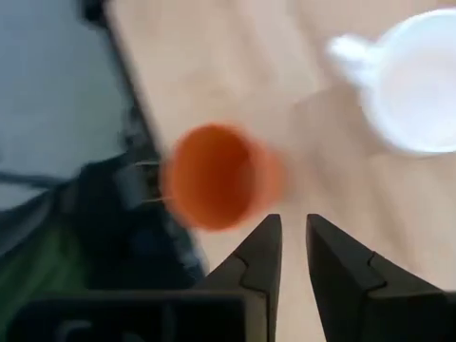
Prompt: Which way would a fan aimed from the cup @ (443, 76) at the handle @ (356, 55) push the air, right or left as seen by the camera?
Response: left

Prompt: A person stands opposite the camera, facing it. Is 'reach right from the cup @ (443, 76)' the right advice for getting the handle @ (356, 55)?
Response: yes

